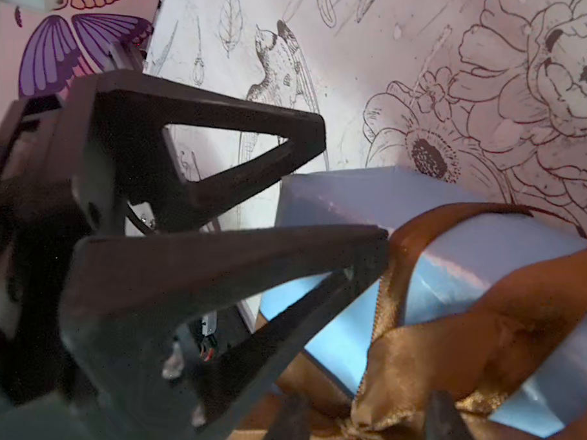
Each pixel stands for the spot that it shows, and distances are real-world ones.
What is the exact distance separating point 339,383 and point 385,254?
52 millimetres

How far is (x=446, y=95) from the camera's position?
0.20 metres

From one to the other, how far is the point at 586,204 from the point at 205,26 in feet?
1.06

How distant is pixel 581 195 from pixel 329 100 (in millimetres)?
153

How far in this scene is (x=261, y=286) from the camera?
0.11m

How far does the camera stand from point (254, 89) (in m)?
0.32

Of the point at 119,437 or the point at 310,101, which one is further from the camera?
the point at 310,101

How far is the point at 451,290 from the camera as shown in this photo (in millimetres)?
117

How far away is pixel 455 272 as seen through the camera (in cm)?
11.6

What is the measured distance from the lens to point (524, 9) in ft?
0.54

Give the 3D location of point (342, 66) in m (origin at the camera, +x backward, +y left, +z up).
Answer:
(-0.252, -0.030, 0.086)

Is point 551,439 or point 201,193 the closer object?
point 551,439

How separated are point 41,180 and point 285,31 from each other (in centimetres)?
20.9

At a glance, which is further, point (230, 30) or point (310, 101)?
point (230, 30)

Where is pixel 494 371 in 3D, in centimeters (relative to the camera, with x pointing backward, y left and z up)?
(-10.5, -5.0, -3.5)

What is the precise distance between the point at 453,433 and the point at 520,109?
139 mm

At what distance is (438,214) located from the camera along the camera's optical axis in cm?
13.4

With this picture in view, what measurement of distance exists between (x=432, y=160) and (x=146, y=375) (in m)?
0.15

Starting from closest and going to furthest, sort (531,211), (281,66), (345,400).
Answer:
(345,400), (531,211), (281,66)

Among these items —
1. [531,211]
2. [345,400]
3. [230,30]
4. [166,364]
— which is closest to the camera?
[166,364]

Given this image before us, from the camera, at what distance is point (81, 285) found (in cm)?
9.7

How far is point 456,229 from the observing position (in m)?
0.13

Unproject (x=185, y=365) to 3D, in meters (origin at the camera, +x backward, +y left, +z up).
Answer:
(-0.114, 0.025, -0.032)
